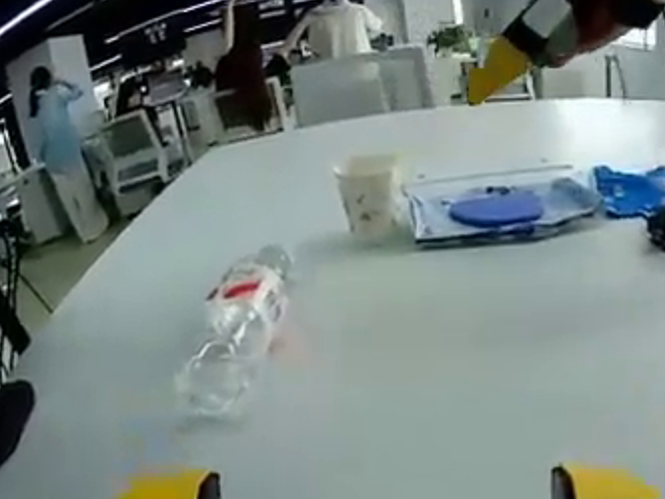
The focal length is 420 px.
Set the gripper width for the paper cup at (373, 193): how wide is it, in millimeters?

60 millimeters

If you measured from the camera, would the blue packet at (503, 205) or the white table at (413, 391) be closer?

The white table

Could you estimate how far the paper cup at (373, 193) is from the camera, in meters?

0.40 meters

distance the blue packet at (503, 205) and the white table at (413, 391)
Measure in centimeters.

28 centimeters

